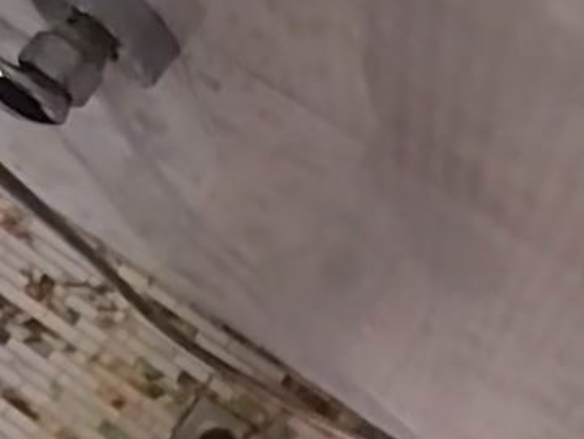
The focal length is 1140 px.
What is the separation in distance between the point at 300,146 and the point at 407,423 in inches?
12.49

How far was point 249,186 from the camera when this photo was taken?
1231 mm

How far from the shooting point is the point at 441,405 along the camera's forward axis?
1206mm

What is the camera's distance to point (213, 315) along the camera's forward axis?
1.287 m

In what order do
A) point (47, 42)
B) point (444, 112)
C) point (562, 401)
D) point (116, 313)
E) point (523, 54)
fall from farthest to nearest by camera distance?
point (116, 313)
point (562, 401)
point (47, 42)
point (444, 112)
point (523, 54)

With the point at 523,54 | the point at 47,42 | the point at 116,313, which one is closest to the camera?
the point at 523,54

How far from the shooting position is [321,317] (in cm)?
124.2

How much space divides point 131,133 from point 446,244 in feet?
1.185

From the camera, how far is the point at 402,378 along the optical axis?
122.0 cm

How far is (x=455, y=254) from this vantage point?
1.162 metres

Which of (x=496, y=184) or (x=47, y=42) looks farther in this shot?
(x=47, y=42)

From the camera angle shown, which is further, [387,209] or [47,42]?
[387,209]

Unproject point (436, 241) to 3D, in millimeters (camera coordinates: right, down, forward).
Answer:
(148, 22, 1165)

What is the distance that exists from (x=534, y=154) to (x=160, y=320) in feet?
3.283

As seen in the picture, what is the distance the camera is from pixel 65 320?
4.327 feet

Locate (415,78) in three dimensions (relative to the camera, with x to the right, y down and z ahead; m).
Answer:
(0.036, -0.041, 0.333)

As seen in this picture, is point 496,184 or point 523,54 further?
point 496,184

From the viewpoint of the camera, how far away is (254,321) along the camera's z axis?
1.272 meters

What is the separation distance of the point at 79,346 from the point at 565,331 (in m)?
0.542

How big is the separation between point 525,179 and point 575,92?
79mm

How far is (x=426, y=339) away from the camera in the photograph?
3.951 feet

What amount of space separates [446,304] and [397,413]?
13.6 cm

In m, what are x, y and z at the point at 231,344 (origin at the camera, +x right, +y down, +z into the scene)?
(-0.067, 0.140, 1.287)
